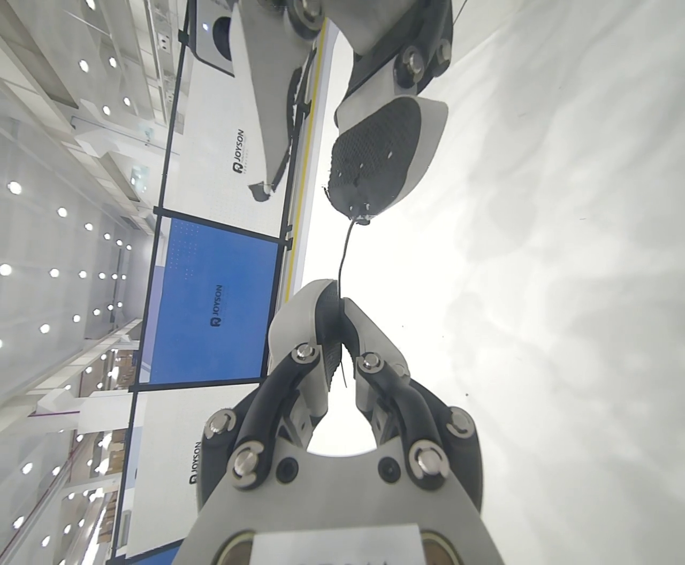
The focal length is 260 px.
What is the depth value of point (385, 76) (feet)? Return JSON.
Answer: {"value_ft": 0.3}
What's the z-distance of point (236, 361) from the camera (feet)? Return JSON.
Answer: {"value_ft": 7.4}
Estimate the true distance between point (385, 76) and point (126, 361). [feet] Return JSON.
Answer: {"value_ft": 18.6}
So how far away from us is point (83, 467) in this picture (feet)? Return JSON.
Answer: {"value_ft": 11.7}
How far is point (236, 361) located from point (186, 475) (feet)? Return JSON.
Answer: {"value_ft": 3.3}
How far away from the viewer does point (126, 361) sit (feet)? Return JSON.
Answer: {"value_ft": 13.7}
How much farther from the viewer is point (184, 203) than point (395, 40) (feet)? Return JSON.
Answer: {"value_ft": 6.2}
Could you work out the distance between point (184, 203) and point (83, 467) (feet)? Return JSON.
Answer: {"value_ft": 15.1}
